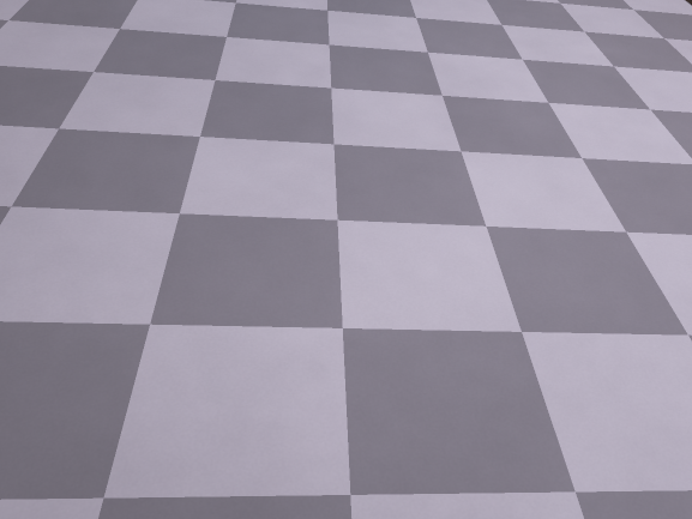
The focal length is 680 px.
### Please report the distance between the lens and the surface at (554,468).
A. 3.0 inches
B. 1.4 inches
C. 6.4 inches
C

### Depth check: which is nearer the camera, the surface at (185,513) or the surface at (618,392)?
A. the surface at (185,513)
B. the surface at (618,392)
A

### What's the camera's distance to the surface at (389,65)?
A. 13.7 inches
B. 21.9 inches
A

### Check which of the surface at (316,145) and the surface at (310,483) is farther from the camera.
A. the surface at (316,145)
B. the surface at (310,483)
A

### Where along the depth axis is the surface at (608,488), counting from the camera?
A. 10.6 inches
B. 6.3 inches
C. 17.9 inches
B

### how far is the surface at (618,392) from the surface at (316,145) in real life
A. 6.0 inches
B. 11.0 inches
A

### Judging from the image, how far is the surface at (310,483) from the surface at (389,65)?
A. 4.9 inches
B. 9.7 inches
B

